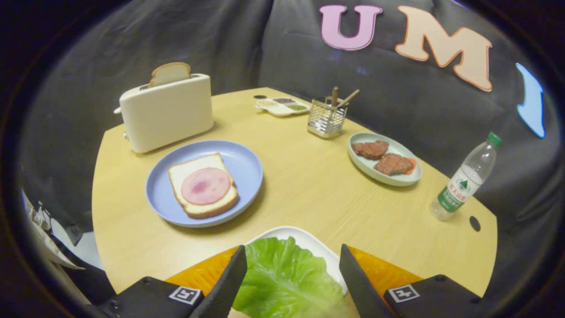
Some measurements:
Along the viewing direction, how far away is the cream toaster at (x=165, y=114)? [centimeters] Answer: 34.1cm
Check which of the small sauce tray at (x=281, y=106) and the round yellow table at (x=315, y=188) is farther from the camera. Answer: The small sauce tray
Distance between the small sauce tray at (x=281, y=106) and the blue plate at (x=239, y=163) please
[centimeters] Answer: 36.3cm
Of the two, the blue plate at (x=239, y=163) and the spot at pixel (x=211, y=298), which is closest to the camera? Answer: The spot at pixel (x=211, y=298)
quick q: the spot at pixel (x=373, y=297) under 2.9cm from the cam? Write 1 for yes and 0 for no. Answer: 0
